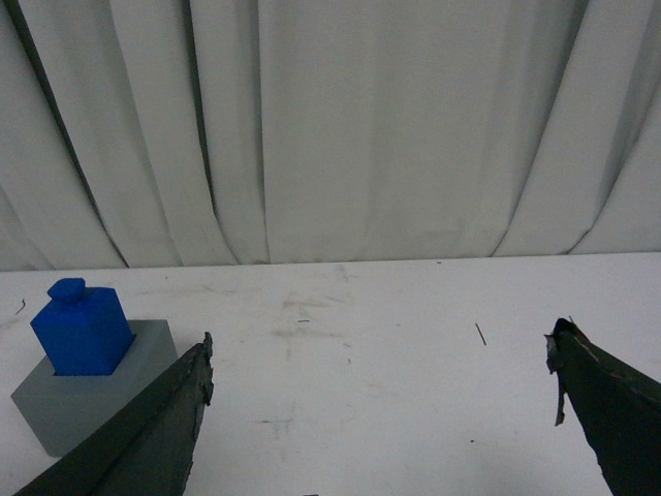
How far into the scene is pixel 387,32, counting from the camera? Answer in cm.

42.6 cm

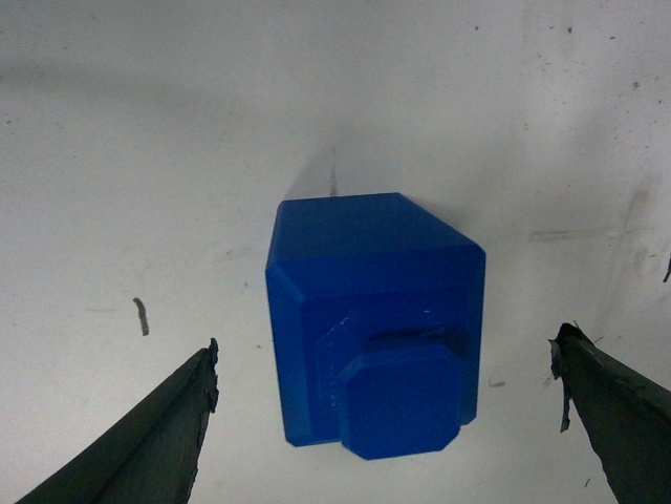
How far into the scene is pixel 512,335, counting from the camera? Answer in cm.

17.5 cm

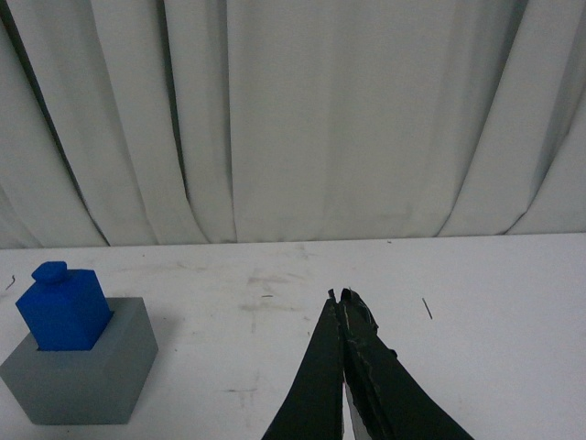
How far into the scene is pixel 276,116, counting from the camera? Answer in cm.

46.6 cm

